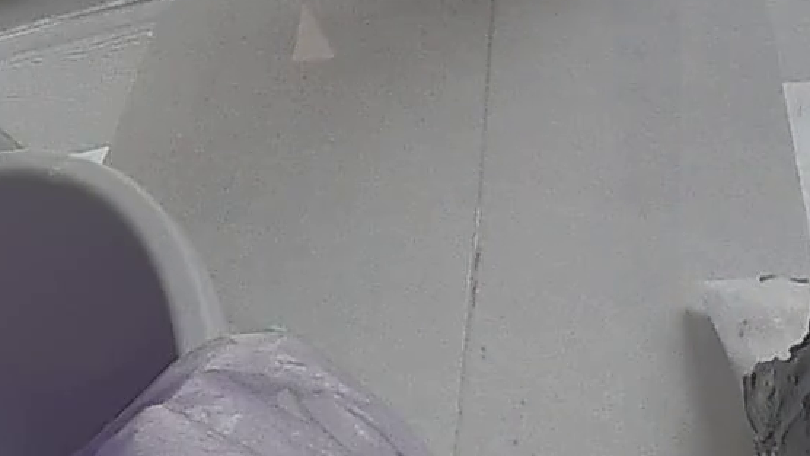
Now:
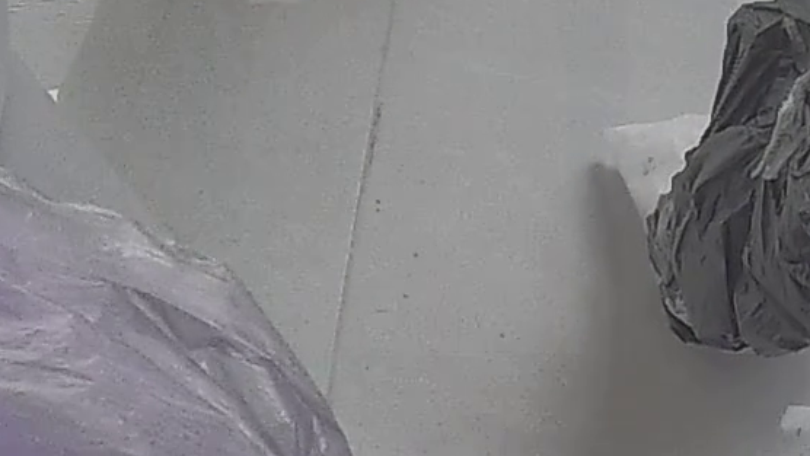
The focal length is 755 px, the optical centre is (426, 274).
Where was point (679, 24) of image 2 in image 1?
[762, 157]
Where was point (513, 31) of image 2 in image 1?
[602, 174]
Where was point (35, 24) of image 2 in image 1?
[125, 150]
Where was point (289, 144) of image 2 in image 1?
[393, 289]
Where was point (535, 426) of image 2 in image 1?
out of view
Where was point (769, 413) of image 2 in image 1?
out of view
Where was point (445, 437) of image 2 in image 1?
out of view
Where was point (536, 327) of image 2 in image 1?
out of view
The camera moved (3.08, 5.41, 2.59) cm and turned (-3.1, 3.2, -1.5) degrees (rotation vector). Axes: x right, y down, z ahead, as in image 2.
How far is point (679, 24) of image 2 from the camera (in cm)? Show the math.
Same point in image 1: (762, 157)
Lens distortion: too large to triangulate
Depth by eye: about 37.1 cm
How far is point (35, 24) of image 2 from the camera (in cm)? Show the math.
Same point in image 1: (125, 150)
Lens distortion: too large to triangulate
Depth by eye: about 50.1 cm
